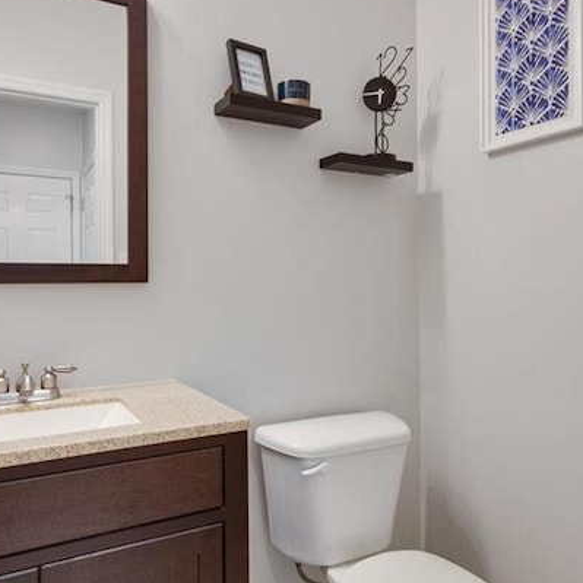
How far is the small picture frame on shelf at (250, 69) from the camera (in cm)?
163.1
